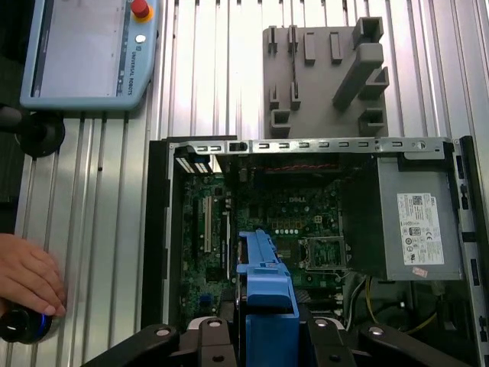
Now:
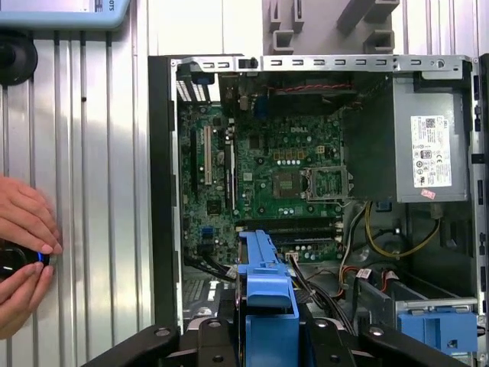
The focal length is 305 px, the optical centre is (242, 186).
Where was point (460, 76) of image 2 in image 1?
[442, 157]
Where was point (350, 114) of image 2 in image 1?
[345, 185]
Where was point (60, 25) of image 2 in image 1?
[85, 107]
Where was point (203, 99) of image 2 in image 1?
[205, 171]
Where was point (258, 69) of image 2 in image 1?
[247, 151]
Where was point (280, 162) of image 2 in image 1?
[278, 231]
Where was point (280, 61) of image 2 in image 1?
[267, 144]
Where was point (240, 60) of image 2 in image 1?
[231, 144]
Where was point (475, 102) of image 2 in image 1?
[460, 181]
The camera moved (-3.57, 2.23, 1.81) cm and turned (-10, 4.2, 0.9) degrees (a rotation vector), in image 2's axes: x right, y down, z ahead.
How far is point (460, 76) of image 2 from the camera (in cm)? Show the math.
Same point in image 1: (442, 157)
Lens distortion: small
Without the rotation = (442, 157) rotated by (10, -4.2, -0.9) degrees = (416, 101)
Disparity in x = 416 - 460 = -44 px
Pixels from centre = 416 - 242 = 174 px
Depth = (focal length · move right - pixels from centre · move ahead) / disparity = (305 · (-3.57) - 174 · 1.81) / (-44) = (-1088.85 - 314.94) / (-44) = -1403.79 / (-44) = 31.9 cm
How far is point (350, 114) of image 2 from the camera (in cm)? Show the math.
Same point in image 1: (345, 185)
Lens distortion: small
Without the rotation = (345, 185) rotated by (10, -4.2, -0.9) degrees = (322, 130)
Disparity in x = 322 - 350 = -28 px
Pixels from centre = 322 - 242 = 80 px
Depth = (focal length · move right - pixels from centre · move ahead) / disparity = (305 · (-3.57) - 80 · 1.81) / (-28) = (-1088.85 - 144.8) / (-28) = -1233.65 / (-28) = 44.1 cm
